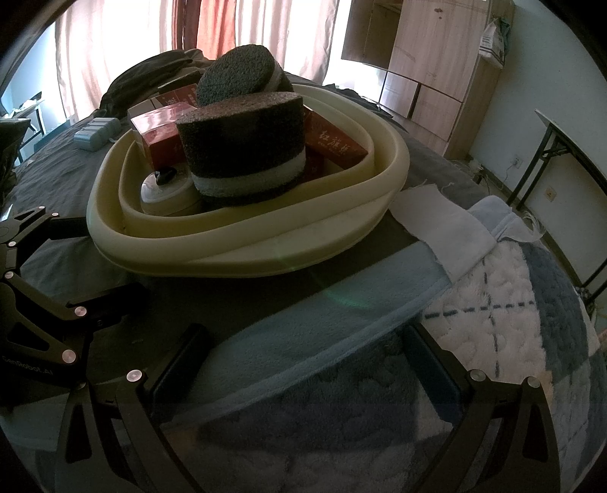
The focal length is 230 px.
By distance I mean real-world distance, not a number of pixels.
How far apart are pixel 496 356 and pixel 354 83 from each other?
2.639 meters

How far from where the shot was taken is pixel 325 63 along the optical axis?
5.710ft

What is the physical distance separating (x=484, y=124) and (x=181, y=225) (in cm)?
218.8

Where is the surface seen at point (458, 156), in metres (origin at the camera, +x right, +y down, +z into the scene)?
(1.231, -0.800, 1.557)

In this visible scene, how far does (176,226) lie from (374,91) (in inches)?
93.29

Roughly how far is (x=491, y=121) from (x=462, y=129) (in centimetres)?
34.9

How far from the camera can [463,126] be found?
1.296 meters

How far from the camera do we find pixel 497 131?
4.115ft

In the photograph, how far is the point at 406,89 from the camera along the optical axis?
1.486m

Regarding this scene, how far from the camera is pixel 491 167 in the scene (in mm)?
1455

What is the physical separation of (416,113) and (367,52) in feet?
2.725

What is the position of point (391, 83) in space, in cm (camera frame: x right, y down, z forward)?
(72.0, -147.0, 159.1)

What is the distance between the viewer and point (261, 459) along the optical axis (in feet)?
0.256

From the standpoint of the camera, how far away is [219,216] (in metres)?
0.112

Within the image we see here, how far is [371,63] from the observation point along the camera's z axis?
1.650 meters

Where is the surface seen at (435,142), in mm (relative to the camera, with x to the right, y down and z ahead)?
(969, -857, 1493)

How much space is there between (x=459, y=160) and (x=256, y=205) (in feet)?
6.904

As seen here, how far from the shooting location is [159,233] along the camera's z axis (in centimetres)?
11.0
